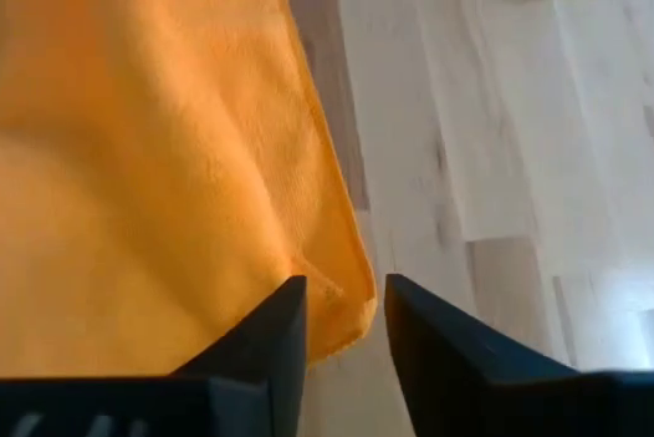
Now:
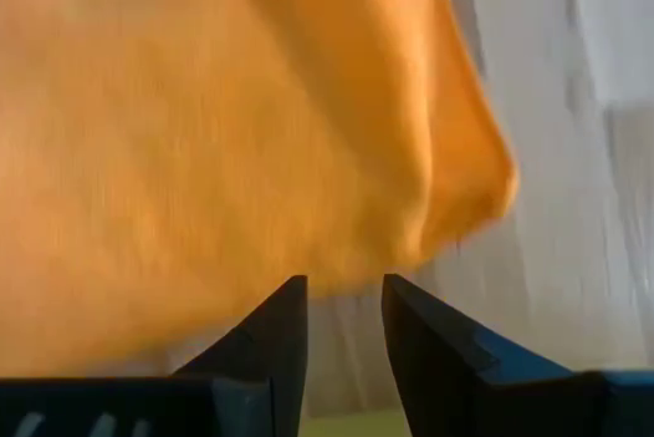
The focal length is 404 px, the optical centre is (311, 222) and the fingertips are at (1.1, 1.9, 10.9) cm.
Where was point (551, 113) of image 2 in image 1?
[423, 244]
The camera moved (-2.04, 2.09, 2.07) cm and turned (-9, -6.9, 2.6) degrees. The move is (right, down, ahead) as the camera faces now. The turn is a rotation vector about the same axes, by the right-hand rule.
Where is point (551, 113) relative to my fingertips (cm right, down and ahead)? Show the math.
Same point in image 1: (423, 244)
Lens distortion: small
With the camera's turn undone = (423, 244) rotated by (9, 6.9, -2.6) degrees = (478, 173)
Shift in x = 478 − 551 = -73 px
Pixels from centre = 478 − 311 = 167 px
Depth = (focal length × move right − pixels from centre × move ahead) ÷ shift = (404 × (-2.04) − 167 × 2.07) ÷ (-73) = (-824.16 − 345.69) ÷ (-73) = -1169.85 ÷ (-73) = 16.0 cm
Right of the camera = (x − centre x) × depth ÷ focal length = (551 − 311) × 16.0 ÷ 404 = 9.5 cm
Down from the camera = (y − centre y) × depth ÷ focal length = (113 − 222) × 16.0 ÷ 404 = -4.3 cm
Offset = (right, down, depth) − fingertips = (9.5, -4.3, 16.0) − (1.1, 1.9, 10.9) = (8.4, -6.2, 5.1) cm
Between the fingers? no
